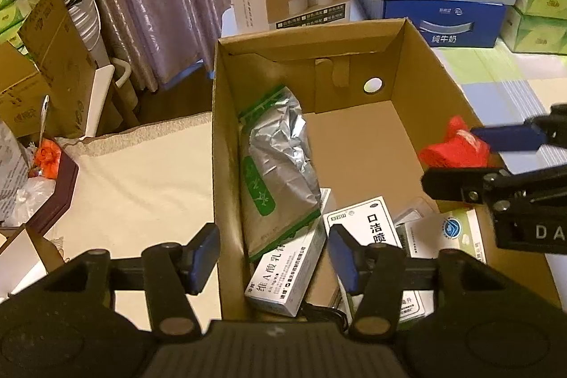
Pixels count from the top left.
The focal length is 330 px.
1. After swapping the silver-green pouch with the red packet @ <453, 150>, is the red packet @ <453, 150> on the right or left side of the silver-green pouch, as seen by the camera?
left
2. After releasing the silver-green pouch, which way in the camera image should the wrist move to get to the red packet @ <453, 150>, left or right?
right
3. If the silver-green pouch and the red packet @ <453, 150> were slid sideways until both sat on one line of sight from the camera, which would block the view of the other, the red packet @ <453, 150> or the silver-green pouch?
the red packet
